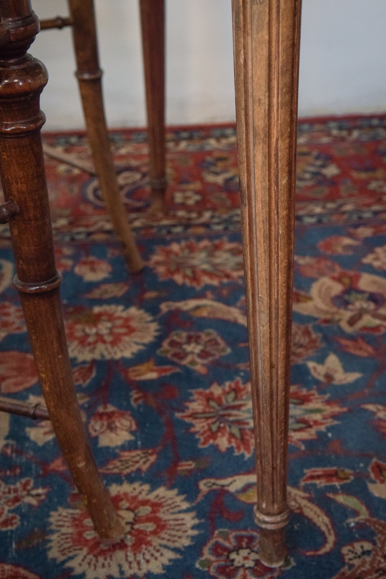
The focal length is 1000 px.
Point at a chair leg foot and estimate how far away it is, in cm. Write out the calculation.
Location: (272, 547)
Opposite edges: (271, 530), (273, 566)
Apparent size = √((273 − 271)² + (566 − 530)²) = 36 px
Actual size ≈ 3.4 cm
Depth = focal length × actual size / apparent size = 1000 × 3.4 / 36 = 94.4 cm
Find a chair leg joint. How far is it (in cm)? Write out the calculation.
Location: (38, 285)
Opposite edges: (15, 287), (60, 282)
Apparent size = √((60 − 15)² + (287 − 282)²) = 45 px
Actual size ≈ 3.8 cm
Depth = focal length × actual size / apparent size = 1000 × 3.8 / 45 = 84.4 cm
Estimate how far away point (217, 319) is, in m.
1.28
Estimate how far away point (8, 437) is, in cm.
110.4
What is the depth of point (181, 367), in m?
1.20
